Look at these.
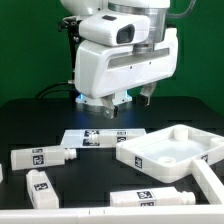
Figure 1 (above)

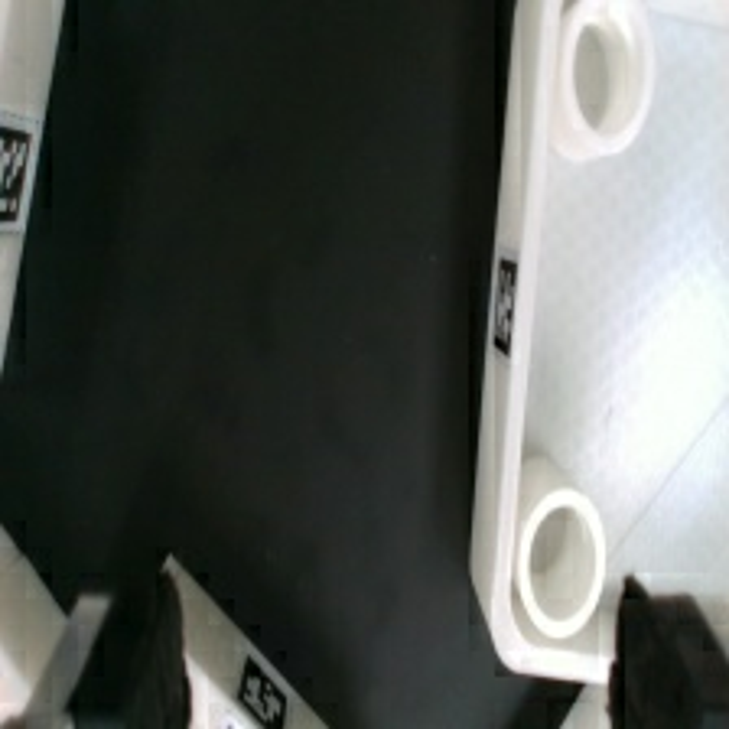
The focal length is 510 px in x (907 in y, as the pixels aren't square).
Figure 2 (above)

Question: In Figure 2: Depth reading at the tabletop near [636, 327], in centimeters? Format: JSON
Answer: {"answer_cm": 21.7}

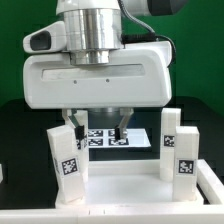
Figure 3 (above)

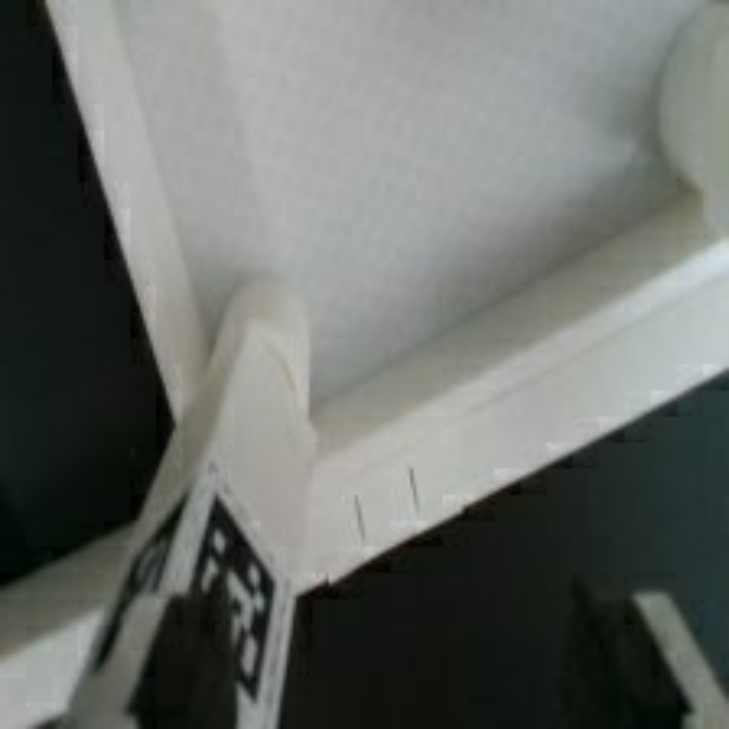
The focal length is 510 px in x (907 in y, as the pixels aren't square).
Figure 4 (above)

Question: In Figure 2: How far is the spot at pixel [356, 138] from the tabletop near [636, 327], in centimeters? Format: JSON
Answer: {"answer_cm": 12.5}

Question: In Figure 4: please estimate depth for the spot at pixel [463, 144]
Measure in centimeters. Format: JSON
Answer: {"answer_cm": 18.0}

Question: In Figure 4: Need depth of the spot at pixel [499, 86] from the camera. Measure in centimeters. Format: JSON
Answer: {"answer_cm": 17.7}

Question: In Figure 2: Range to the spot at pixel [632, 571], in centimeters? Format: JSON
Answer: {"answer_cm": 22.6}

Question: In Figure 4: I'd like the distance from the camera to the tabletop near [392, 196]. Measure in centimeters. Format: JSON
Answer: {"answer_cm": 18.3}

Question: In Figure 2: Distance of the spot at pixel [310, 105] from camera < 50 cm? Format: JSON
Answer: {"answer": true}

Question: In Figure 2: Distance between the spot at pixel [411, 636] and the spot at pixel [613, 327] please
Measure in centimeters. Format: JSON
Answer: {"answer_cm": 11.3}

